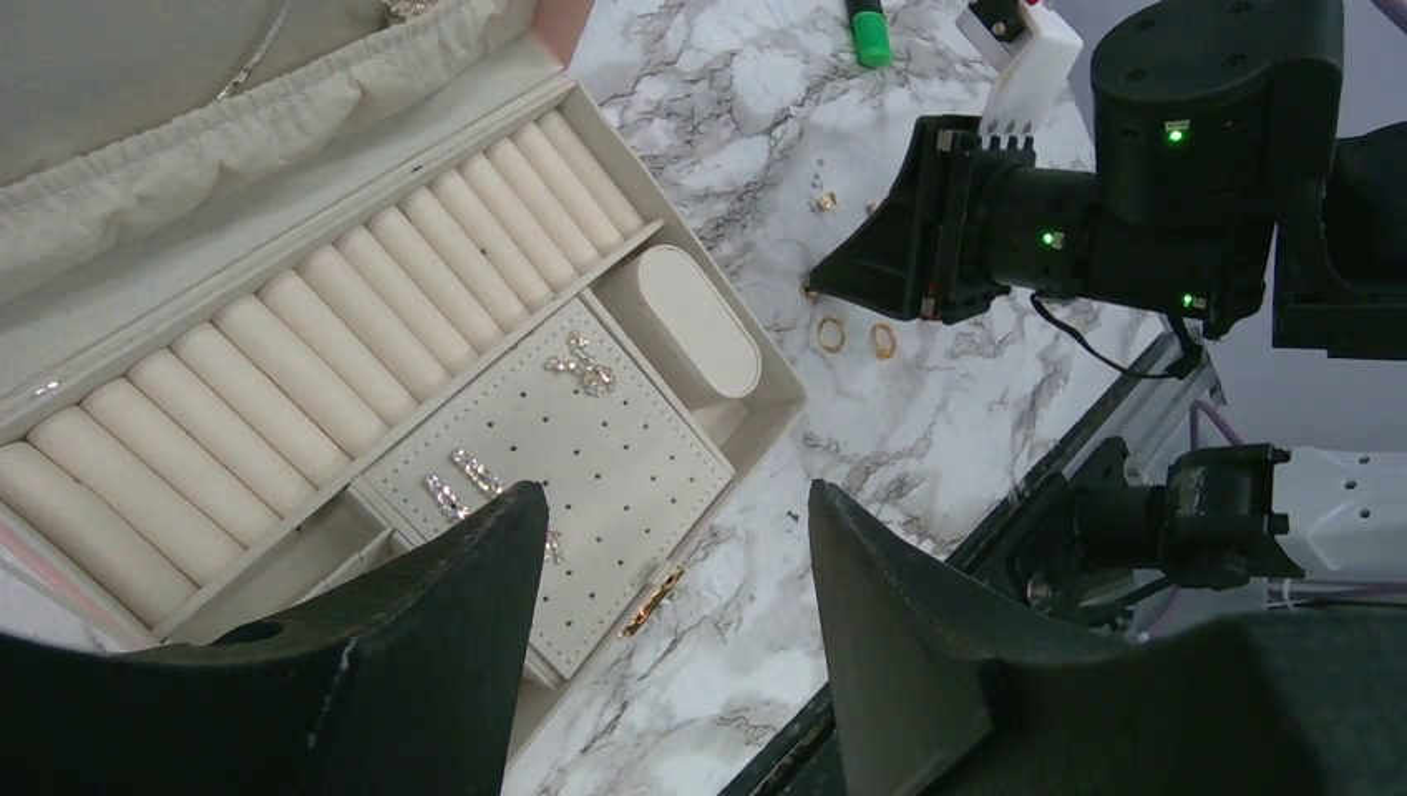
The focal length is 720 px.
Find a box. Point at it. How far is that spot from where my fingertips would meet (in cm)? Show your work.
Where the fingertips would meet: pixel (675, 497), depth ~ 14.9 cm
Box: pixel (183, 299), depth ~ 20.1 cm
Ahead = object depth - fingertip depth = 20.1 - 14.9 = 5.2 cm
Right of the fingertips ~ -14.2 cm
Down from the fingertips ~ -4.9 cm
Total distance = sqrt(ahead**2 + right**2 + down**2) = sqrt(5.2**2 + (-14.2)**2 + (-4.9)**2) = 15.9 cm
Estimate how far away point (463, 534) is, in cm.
11.0
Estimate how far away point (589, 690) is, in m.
0.331
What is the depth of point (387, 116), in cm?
23.6
